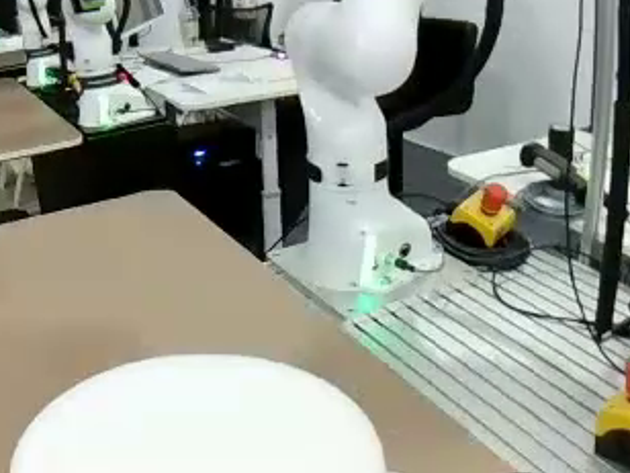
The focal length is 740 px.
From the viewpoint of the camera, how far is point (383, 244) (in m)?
1.034

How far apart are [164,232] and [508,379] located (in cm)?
47.1

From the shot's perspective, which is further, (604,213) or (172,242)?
(604,213)

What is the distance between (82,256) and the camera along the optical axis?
0.883m

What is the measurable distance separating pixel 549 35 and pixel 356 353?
267.1cm

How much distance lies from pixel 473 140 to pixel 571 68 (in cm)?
72.3

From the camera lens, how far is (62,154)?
256.3 cm

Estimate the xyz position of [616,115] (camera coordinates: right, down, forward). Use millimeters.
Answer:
(326, -126, 743)

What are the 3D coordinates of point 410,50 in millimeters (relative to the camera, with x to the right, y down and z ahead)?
(123, -231, 906)

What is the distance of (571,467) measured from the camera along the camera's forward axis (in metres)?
0.711

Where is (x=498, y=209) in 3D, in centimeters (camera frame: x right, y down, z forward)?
(29.2, -4.1, 115.2)

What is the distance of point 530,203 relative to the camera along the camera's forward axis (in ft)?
3.947

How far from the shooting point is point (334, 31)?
35.42 inches

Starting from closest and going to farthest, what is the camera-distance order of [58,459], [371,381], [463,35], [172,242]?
1. [58,459]
2. [371,381]
3. [172,242]
4. [463,35]

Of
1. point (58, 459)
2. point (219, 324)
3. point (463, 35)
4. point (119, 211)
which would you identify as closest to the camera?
point (58, 459)

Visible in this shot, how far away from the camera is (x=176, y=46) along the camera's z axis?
310.0 cm

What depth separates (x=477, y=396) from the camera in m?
0.830

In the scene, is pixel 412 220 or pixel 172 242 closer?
pixel 172 242

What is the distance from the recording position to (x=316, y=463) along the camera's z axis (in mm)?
93

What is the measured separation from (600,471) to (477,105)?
115.32 inches

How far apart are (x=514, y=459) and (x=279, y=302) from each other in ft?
0.977

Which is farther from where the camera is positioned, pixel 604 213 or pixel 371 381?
pixel 604 213

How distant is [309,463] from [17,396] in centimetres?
59.1
